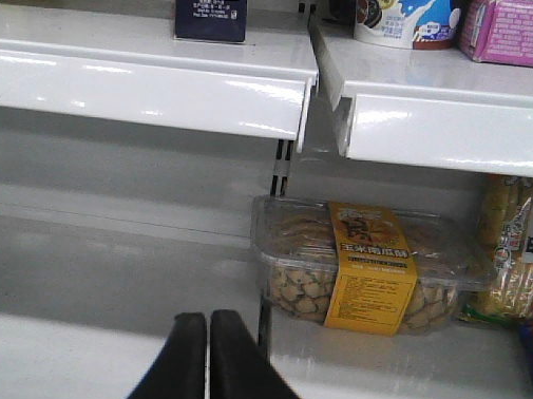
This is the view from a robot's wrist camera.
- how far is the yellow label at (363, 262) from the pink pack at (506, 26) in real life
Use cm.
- About 25.4 centimeters, straight-line.
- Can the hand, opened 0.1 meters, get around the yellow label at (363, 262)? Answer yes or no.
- yes
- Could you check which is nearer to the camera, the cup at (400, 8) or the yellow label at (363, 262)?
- The cup sits closer.
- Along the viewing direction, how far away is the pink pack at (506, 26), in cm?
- Estimated at 30.0 centimeters.
